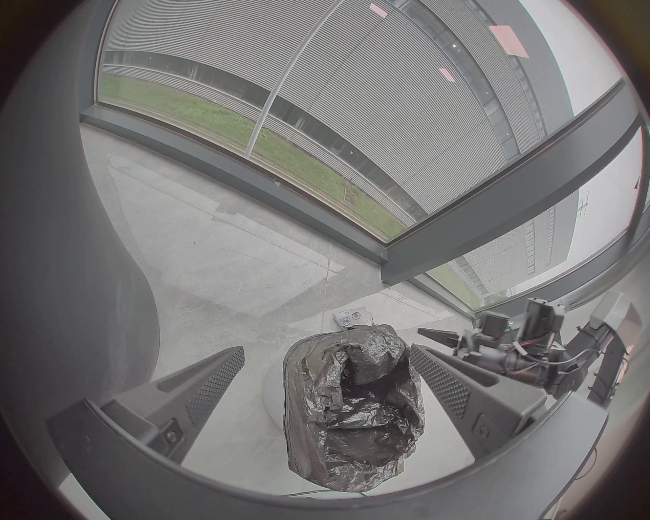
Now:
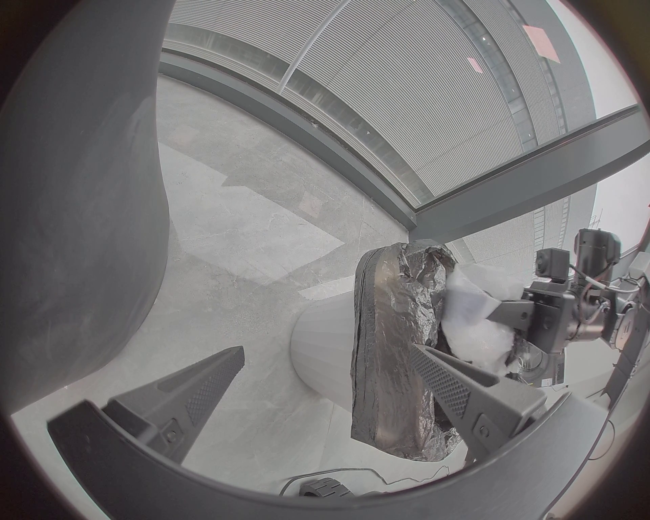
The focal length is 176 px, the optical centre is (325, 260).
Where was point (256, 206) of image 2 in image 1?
[226, 278]
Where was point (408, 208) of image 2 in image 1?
[378, 245]
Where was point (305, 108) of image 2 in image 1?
[268, 167]
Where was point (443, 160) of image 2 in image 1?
[405, 199]
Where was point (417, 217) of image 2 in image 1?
[388, 252]
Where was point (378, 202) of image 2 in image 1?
[346, 245]
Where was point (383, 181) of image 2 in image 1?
[349, 225]
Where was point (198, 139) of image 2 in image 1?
[171, 219]
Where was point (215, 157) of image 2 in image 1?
[187, 235]
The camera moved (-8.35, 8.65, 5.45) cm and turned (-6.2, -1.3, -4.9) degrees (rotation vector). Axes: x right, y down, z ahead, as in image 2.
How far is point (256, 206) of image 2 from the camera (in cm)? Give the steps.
Match in image 1: (226, 278)
Lens distortion: too large to triangulate
Depth by eye ≈ 31.8 cm
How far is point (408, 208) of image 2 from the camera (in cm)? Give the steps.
Match in image 1: (378, 245)
Lens distortion: too large to triangulate
Depth by eye ≈ 63.8 cm
